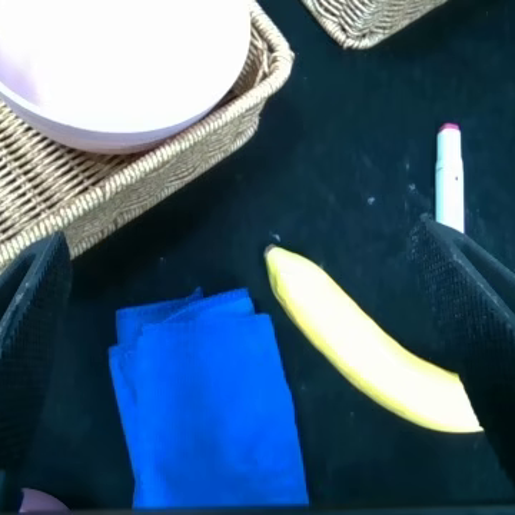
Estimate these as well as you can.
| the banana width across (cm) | 3 |
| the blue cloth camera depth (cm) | 23 |
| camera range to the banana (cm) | 26 |
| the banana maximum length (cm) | 15 |
